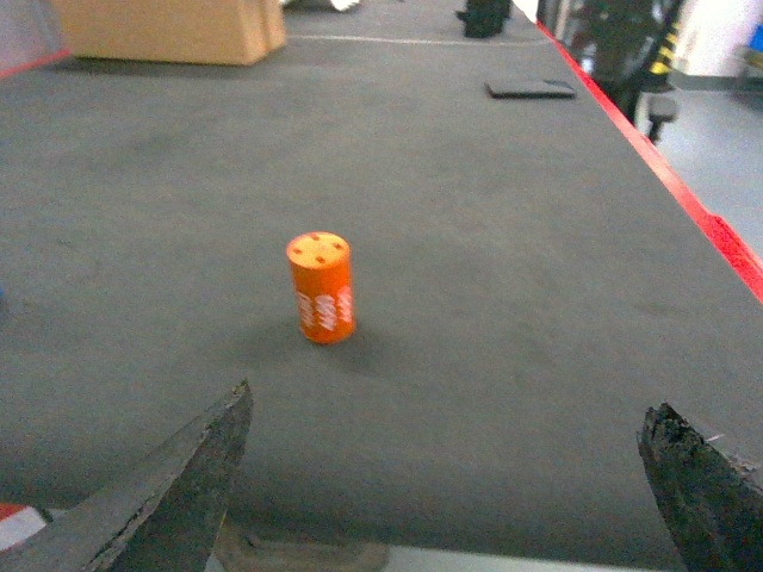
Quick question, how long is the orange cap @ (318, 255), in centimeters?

9.0 centimeters

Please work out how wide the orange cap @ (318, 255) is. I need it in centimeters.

4.2 centimeters

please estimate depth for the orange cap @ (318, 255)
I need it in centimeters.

35.7 centimeters

